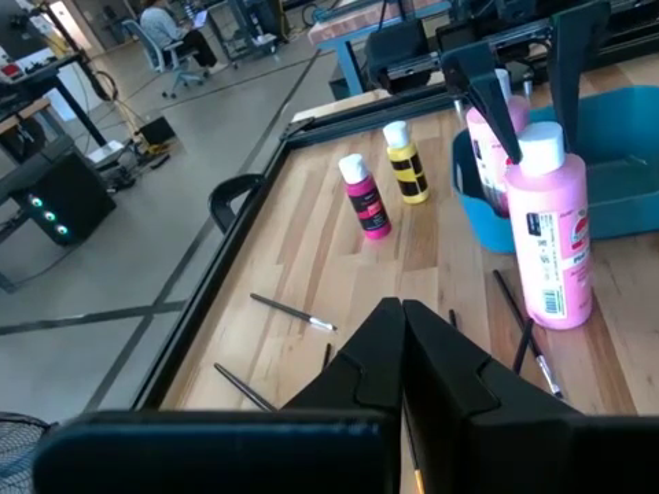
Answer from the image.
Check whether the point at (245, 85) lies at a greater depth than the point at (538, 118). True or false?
true
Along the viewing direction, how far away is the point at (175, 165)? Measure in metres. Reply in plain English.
That's 3.83 meters.
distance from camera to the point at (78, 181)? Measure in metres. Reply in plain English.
That's 3.35 meters.
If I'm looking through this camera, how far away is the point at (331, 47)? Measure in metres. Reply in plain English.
It's about 1.71 meters away.
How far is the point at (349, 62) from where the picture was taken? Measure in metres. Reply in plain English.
The depth is 1.73 meters.
